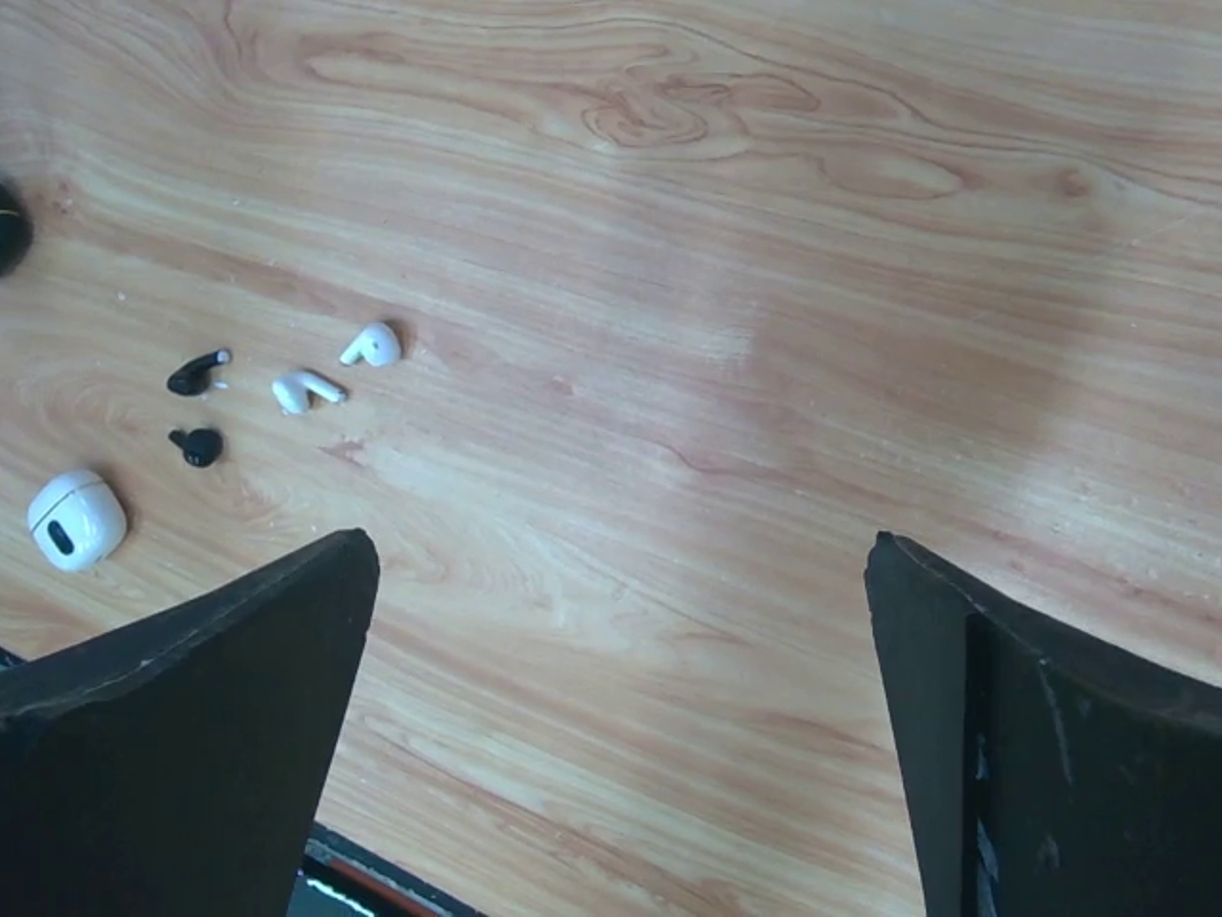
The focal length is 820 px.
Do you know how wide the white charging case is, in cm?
4.8 centimetres
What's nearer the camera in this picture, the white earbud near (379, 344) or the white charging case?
the white earbud
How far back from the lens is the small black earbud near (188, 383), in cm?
37.1 centimetres
